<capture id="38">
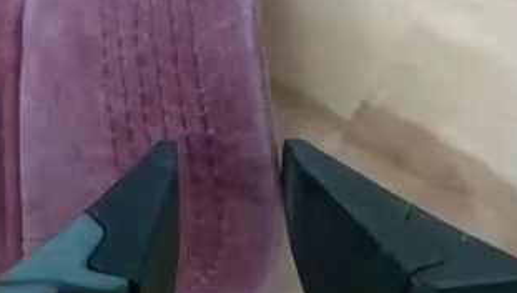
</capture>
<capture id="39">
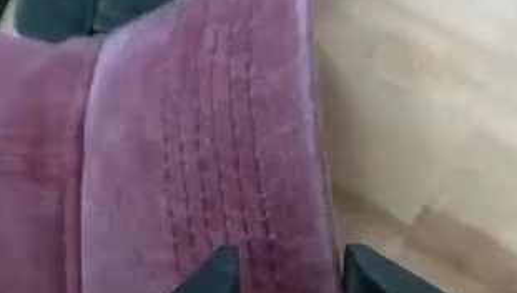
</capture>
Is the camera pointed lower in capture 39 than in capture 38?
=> no
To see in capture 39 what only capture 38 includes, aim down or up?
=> down
